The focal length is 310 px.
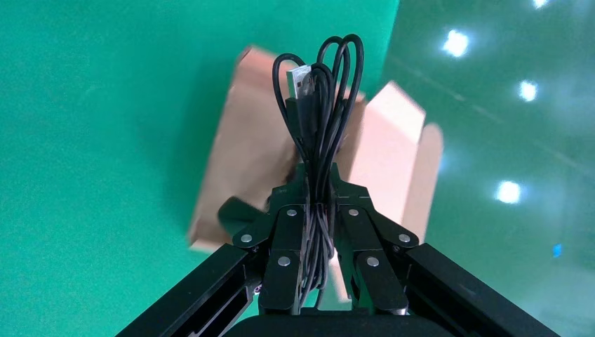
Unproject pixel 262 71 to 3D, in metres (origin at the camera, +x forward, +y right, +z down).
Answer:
(0.409, -0.050, -0.134)

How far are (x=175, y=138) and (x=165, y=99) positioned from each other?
0.047 meters

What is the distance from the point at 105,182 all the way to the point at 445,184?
1.795 ft

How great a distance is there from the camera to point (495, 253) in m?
0.654

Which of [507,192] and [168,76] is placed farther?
[507,192]

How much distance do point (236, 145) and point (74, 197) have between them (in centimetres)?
18.6

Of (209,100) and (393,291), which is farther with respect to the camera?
(209,100)

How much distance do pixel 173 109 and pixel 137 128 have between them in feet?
0.152

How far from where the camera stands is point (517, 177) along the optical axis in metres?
0.689

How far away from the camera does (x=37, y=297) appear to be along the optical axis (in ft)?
1.020

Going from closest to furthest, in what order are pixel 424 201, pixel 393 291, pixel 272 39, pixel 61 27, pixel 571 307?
pixel 393 291 < pixel 61 27 < pixel 272 39 < pixel 424 201 < pixel 571 307

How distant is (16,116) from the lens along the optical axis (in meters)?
0.301

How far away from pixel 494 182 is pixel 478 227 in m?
0.106

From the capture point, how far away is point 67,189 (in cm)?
32.0

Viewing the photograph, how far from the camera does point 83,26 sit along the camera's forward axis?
32.5 centimetres

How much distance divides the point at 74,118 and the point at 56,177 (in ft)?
0.211

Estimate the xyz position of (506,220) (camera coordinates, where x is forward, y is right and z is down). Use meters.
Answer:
(0.670, 0.456, 0.106)

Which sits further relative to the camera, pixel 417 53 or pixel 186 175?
pixel 417 53

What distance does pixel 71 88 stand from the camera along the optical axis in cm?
32.1

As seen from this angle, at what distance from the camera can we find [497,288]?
66.3cm

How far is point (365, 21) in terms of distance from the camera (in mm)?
487

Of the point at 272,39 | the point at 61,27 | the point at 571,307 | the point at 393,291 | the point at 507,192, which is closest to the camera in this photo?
the point at 393,291

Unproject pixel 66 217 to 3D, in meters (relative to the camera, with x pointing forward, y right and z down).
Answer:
(0.320, -0.246, 0.048)
